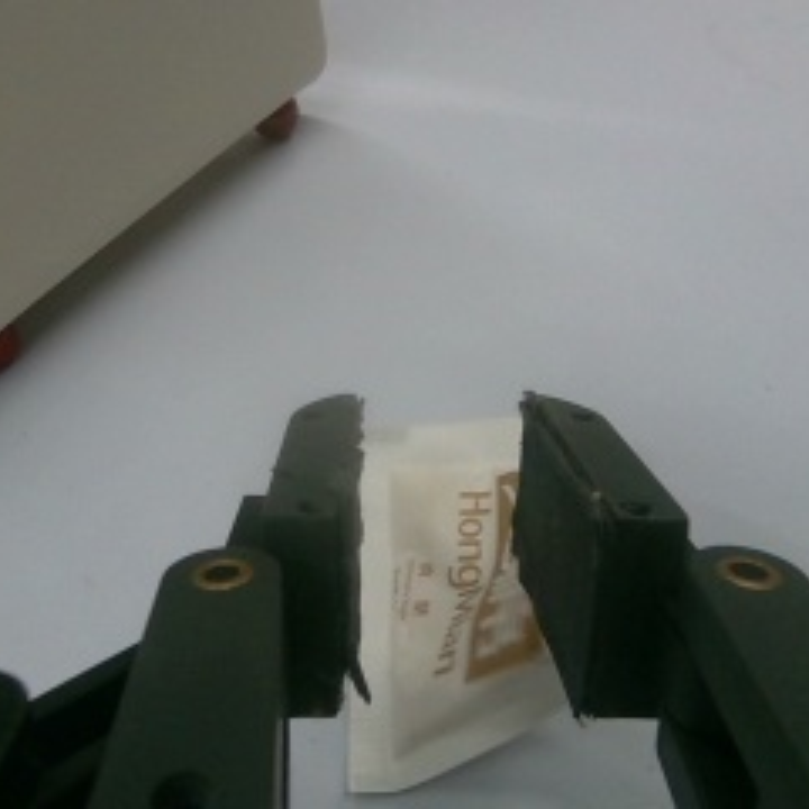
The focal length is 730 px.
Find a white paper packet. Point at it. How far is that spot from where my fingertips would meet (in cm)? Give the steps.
Where the fingertips would meet: pixel (430, 460), depth ≈ 11.2 cm
White paper packet: pixel (460, 672), depth ≈ 11.4 cm
Ahead = object depth - fingertip depth = 11.4 - 11.2 = 0.2 cm
Right of the fingertips ≈ 0.5 cm
Down from the fingertips ≈ 3.3 cm
Distance = sqrt(ahead^2 + right^2 + down^2) = sqrt(0.2^2 + 0.5^2 + 3.3^2) = 3.3 cm
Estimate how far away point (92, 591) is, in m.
0.149
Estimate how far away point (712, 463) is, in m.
0.153
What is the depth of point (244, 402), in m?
0.178
